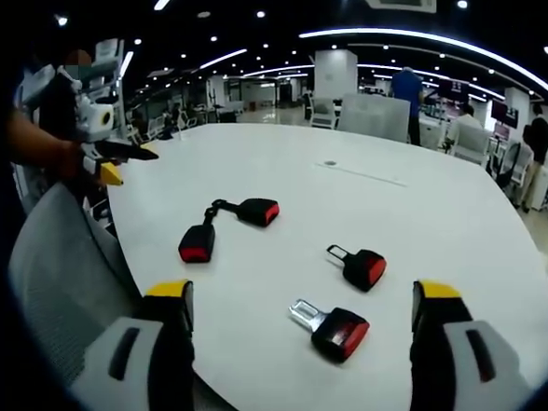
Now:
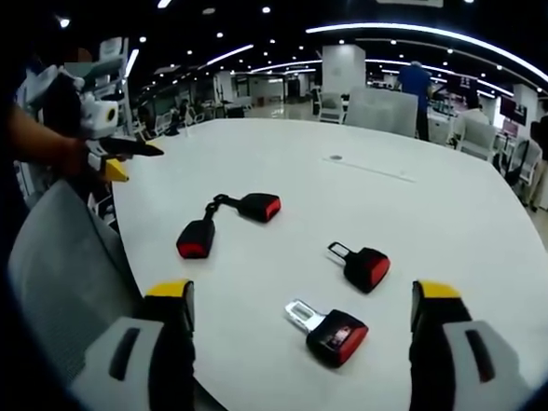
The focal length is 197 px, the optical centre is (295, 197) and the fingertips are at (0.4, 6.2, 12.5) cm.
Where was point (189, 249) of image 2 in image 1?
[191, 253]
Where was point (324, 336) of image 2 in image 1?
[329, 333]
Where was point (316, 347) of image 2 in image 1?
[321, 343]
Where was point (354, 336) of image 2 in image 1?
[357, 332]
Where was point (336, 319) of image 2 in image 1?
[339, 316]
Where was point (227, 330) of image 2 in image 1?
[232, 331]
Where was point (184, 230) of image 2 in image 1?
[185, 235]
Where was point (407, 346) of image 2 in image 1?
[408, 346]
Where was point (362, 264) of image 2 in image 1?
[360, 265]
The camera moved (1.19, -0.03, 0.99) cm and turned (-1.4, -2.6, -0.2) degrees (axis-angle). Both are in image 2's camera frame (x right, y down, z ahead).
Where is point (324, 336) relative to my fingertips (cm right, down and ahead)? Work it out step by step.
In image 1: (329, 333)
Lens distortion: too large to triangulate
Depth: about 14.4 cm
Right of the camera: about 2.6 cm
Down from the camera: about 12.6 cm
Offset = (right, down, depth) - fingertips = (2.6, 12.6, 14.4) - (0.4, 6.2, 12.5) = (2.2, 6.4, 1.9) cm
If I closed now, would that point be between the fingertips? no
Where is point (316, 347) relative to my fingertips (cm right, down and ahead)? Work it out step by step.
In image 1: (321, 343)
Lens distortion: too large to triangulate
Depth: about 14.0 cm
Right of the camera: about 1.9 cm
Down from the camera: about 13.6 cm
Offset = (right, down, depth) - fingertips = (1.9, 13.6, 14.0) - (0.4, 6.2, 12.5) = (1.5, 7.4, 1.5) cm
If I closed now, would that point be between the fingertips? no
